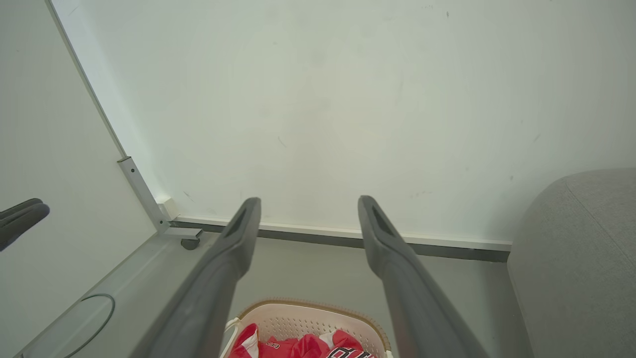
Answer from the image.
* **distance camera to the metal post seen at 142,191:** 0.821 m
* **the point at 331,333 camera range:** 0.476 m
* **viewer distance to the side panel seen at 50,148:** 0.597 m
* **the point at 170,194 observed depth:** 0.935 m
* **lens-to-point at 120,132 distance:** 0.764 m
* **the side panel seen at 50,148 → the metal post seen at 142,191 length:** 0.264 m
